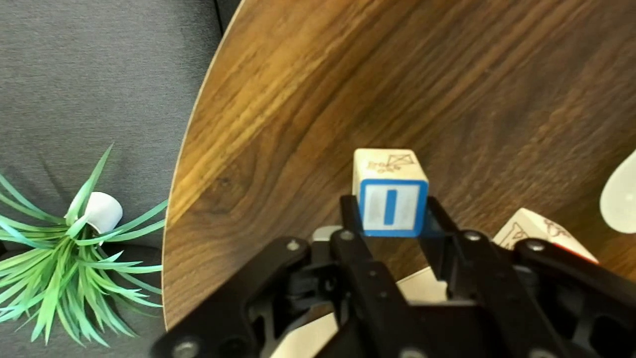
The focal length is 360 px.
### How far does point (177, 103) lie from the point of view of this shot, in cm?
81.3

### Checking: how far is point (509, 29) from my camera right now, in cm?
15.3

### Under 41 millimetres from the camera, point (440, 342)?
no

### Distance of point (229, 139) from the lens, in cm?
17.6

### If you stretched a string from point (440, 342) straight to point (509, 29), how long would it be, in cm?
13.3

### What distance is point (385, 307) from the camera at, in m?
0.084

